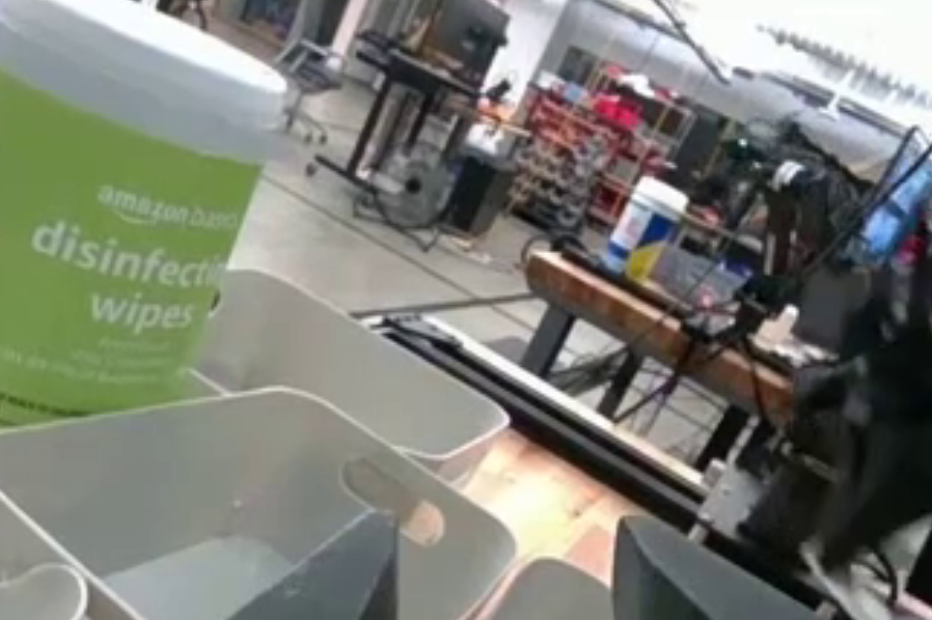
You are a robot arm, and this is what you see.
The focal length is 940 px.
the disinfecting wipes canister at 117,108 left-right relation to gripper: left
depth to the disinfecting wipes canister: 0.296 meters
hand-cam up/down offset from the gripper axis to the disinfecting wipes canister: 0.044 meters up
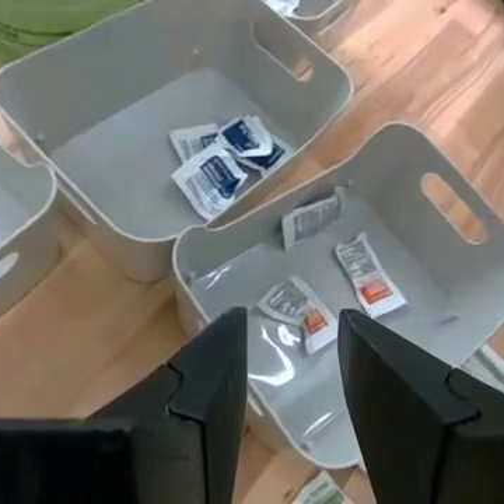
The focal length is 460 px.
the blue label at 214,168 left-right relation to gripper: left
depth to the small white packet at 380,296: 0.326 meters
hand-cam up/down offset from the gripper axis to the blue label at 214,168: 0.002 meters up
